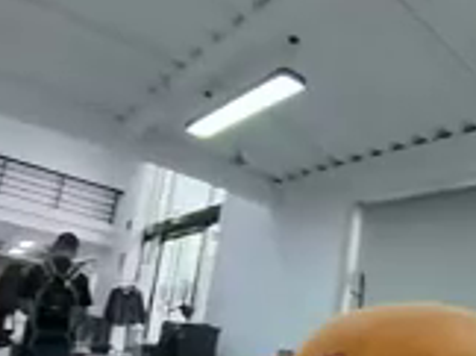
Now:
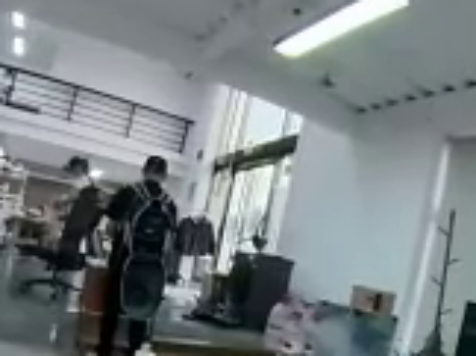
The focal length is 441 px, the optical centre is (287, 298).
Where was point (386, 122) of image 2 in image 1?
[301, 191]
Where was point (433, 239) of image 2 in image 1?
[348, 301]
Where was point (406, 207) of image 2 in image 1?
[324, 271]
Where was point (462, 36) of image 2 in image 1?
[362, 111]
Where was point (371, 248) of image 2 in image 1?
[293, 312]
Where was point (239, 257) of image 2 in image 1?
[167, 327]
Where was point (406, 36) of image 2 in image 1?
[309, 114]
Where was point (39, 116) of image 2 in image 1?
out of view
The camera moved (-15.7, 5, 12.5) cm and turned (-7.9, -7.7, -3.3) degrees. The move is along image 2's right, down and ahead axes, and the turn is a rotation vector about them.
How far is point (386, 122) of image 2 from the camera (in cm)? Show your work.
In image 1: (301, 191)
Lens distortion: too large to triangulate
Depth ~ 418.0 cm
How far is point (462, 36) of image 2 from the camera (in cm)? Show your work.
In image 1: (362, 111)
Lens distortion: too large to triangulate
Depth ~ 267.7 cm
